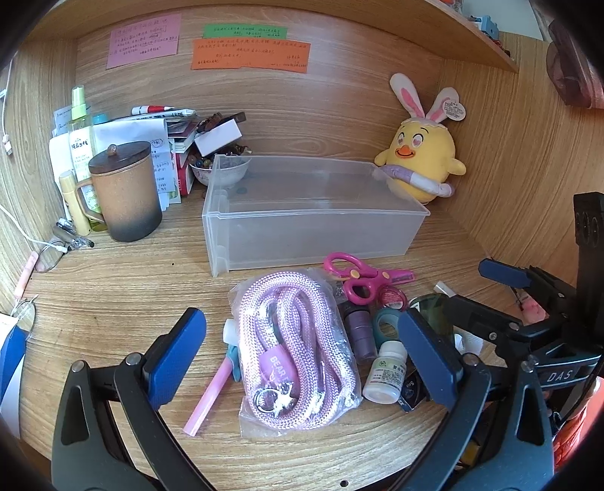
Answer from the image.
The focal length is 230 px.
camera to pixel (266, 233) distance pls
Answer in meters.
0.218 m
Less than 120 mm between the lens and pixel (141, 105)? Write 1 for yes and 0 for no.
0
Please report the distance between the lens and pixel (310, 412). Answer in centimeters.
12.4 cm
